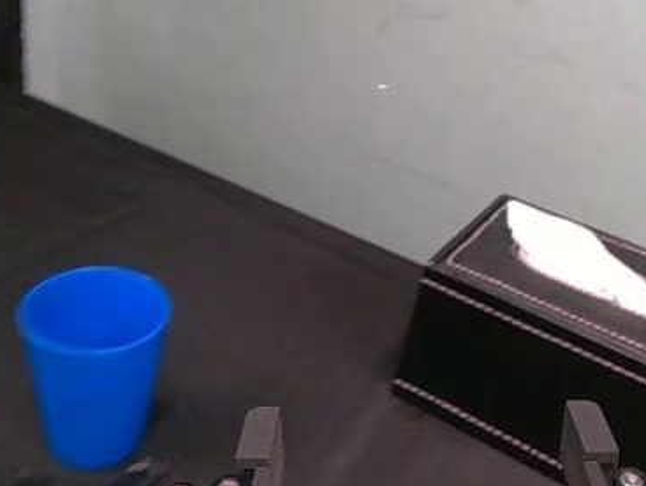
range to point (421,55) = 76.7 centimeters
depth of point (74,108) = 112.4 centimeters
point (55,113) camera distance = 69.6 centimeters
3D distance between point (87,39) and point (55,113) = 41.0 centimeters
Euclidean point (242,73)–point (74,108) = 35.5 centimeters
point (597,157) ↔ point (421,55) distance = 22.4 centimeters
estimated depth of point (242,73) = 91.6 centimeters
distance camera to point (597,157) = 69.8 centimeters
